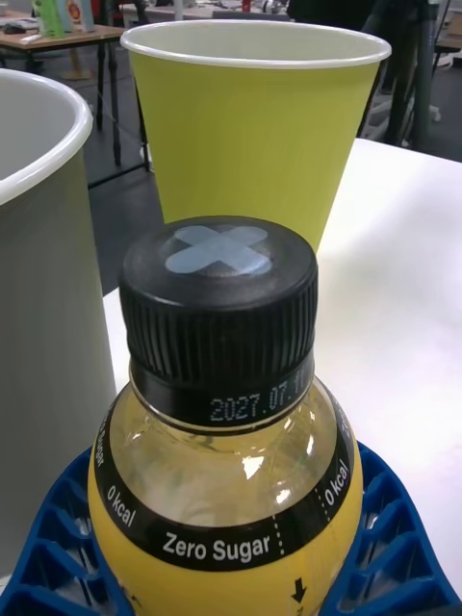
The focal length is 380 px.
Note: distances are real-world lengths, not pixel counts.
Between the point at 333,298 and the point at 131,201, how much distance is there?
2.044m

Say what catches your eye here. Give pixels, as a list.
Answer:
- cap [218, 298]

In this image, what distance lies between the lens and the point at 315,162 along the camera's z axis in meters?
0.289

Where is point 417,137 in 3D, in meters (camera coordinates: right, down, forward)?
(0.594, -0.548, 1.188)

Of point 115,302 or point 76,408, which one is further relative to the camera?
point 115,302

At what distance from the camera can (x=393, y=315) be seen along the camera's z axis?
15.88 inches

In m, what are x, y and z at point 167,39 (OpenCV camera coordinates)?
(-0.055, -0.239, 0.332)

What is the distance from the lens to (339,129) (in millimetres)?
278

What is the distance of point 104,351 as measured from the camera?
20.0cm

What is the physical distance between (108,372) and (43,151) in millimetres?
124

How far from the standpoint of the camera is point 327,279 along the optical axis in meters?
0.446

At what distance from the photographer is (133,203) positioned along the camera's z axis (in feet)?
7.273

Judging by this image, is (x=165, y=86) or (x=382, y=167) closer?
(x=165, y=86)

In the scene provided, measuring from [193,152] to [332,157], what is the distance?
109 millimetres

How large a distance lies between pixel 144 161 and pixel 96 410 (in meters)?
2.619

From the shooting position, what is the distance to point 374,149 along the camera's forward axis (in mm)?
765

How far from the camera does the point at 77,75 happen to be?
333.5cm

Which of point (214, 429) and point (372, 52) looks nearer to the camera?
point (214, 429)
